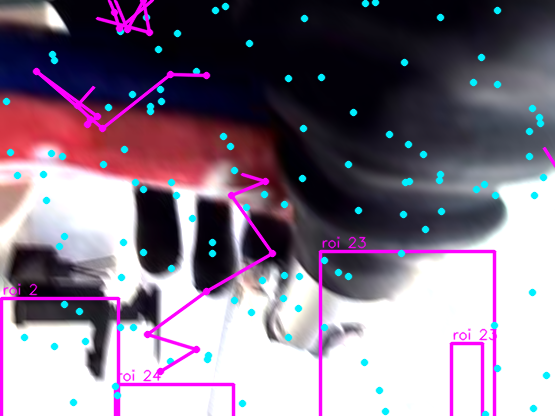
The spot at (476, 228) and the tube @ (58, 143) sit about 9.0 cm from each other.
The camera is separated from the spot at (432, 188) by 6.3 cm.
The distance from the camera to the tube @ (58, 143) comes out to 7.5 cm.
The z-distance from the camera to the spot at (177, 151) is 7.2 cm.
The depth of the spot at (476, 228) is 7.0 cm.
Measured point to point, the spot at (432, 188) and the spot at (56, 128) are 7.8 cm apart.
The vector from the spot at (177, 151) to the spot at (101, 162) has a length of 1.6 cm.
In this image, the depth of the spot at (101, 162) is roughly 7.2 cm.
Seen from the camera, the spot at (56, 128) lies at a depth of 7.3 cm.
